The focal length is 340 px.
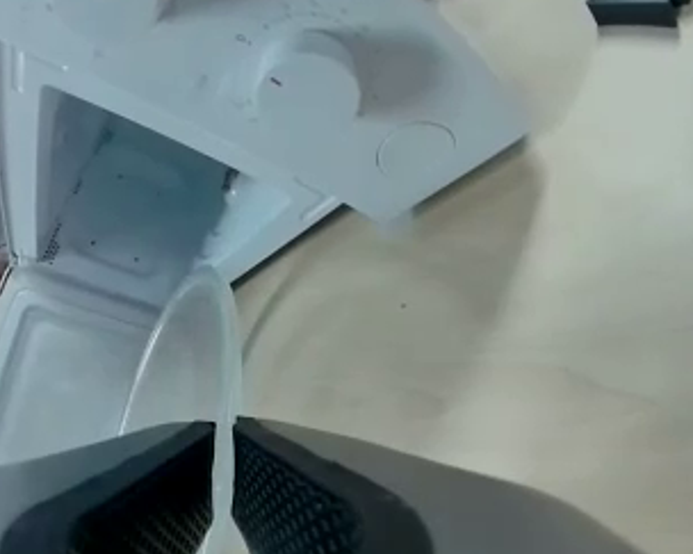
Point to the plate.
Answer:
(188, 361)

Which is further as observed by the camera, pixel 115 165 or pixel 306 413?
pixel 115 165

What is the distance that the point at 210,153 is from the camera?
0.188 m

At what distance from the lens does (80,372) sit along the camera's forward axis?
0.318 m

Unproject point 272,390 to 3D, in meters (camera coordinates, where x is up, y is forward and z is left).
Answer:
(-0.091, 0.263, 0.055)

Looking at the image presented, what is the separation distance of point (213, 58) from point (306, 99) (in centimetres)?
3.9

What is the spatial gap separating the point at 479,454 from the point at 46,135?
0.310m

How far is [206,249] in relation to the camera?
385mm

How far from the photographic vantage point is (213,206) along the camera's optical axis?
0.424m

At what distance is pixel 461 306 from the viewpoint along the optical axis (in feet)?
0.584

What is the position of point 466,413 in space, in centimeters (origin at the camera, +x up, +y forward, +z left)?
(-6.0, 15.7, -5.6)

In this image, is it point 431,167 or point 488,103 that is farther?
point 431,167

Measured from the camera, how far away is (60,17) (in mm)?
66

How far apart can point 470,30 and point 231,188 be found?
0.284m

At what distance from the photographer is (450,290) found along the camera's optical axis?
7.28 inches

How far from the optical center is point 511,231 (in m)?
0.169

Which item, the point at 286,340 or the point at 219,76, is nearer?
the point at 219,76

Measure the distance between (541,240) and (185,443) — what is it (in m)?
0.163
